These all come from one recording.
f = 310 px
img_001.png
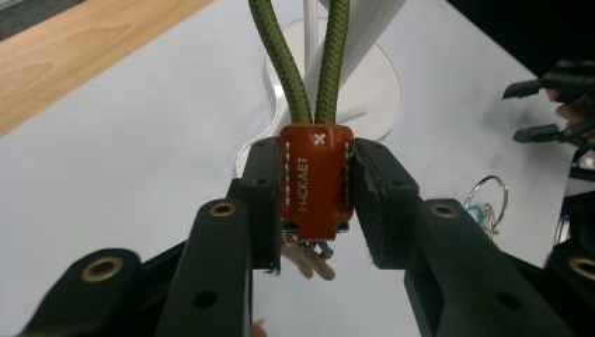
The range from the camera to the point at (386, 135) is 35.2 cm.
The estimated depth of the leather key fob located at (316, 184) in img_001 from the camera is 9.3 cm.
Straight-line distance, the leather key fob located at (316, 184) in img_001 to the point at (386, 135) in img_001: 28.0 cm.
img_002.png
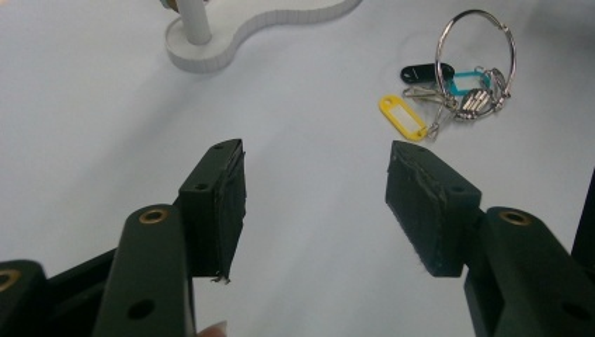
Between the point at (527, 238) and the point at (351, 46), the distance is 25.5 cm.
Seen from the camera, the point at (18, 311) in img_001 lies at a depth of 20.1 cm.
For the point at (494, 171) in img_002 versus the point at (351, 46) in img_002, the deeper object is the point at (351, 46) in img_002.
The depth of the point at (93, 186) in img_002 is 21.1 cm.
